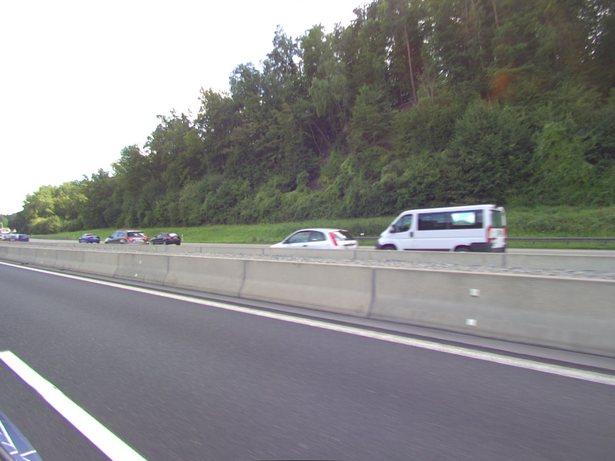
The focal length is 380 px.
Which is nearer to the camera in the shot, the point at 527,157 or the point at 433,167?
the point at 527,157

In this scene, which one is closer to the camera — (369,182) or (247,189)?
(369,182)

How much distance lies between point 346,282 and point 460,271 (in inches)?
80.5

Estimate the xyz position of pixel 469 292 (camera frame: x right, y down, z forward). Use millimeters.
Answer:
(2362, 882, 5641)

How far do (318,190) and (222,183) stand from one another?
2138 cm

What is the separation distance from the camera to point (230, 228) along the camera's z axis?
64.0 meters

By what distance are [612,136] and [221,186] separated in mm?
59581

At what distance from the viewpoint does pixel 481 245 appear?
13.7 metres

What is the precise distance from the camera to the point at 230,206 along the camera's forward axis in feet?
231

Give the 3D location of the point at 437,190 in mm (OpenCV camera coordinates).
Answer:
(15172, -4521, 45003)

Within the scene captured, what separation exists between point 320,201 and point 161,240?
35341 millimetres

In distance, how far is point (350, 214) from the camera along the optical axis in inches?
2038

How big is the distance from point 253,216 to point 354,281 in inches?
2289

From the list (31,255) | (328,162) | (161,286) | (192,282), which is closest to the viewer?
(192,282)

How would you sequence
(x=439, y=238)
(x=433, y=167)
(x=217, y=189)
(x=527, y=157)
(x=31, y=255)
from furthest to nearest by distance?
(x=217, y=189) > (x=433, y=167) > (x=527, y=157) > (x=31, y=255) > (x=439, y=238)

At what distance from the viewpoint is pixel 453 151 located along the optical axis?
45.2 m

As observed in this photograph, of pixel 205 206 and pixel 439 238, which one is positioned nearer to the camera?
pixel 439 238

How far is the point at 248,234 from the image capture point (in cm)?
5295

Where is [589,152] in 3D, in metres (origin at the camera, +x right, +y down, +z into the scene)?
(28.12, -7.57, 38.80)

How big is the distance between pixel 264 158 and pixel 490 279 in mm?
72374

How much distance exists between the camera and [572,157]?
38.0m

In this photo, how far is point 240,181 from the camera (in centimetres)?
7131

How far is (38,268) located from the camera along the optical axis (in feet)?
61.5
